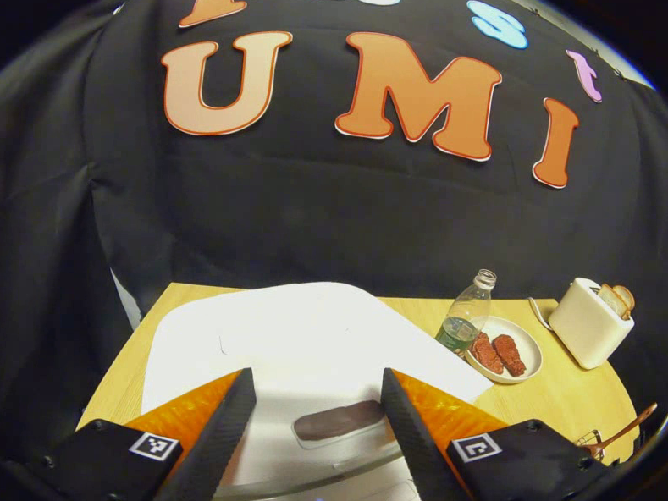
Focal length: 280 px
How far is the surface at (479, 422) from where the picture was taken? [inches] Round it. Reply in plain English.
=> I'd say 3 inches.
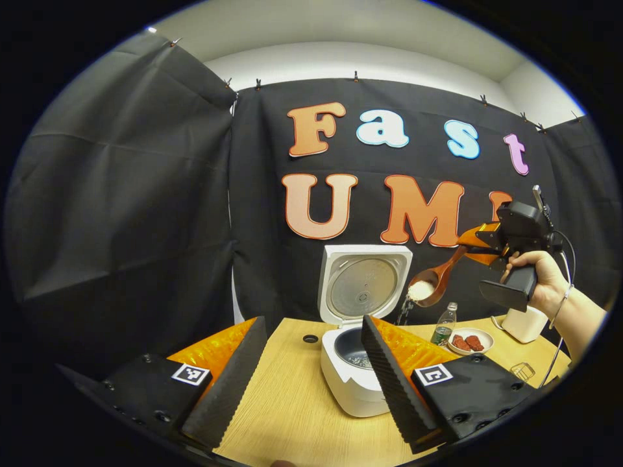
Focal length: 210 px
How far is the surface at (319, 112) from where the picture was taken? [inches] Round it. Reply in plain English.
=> I'd say 32 inches.
